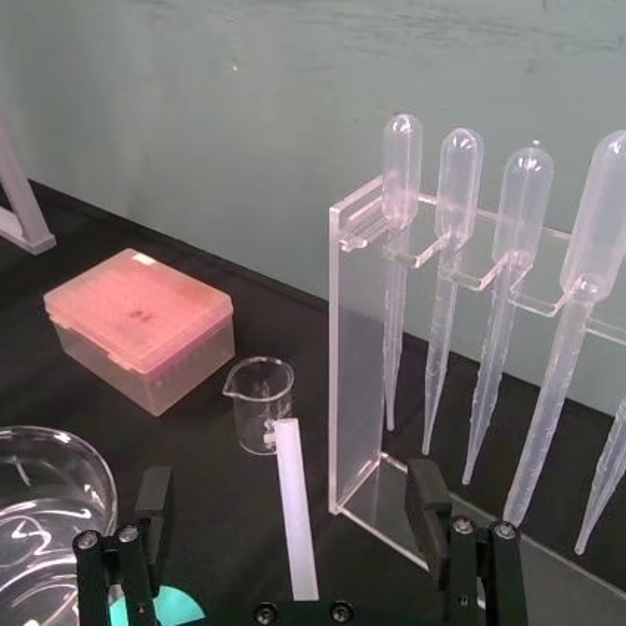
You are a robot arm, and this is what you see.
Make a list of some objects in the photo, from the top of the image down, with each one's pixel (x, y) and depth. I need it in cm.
plastic transfer pipette: [403, 133], 20.0 cm
plastic transfer pipette: [461, 152], 18.6 cm
plastic transfer pipette: [529, 173], 16.9 cm
pink lidded plastic box: [142, 325], 39.0 cm
small glass beaker: [259, 387], 36.7 cm

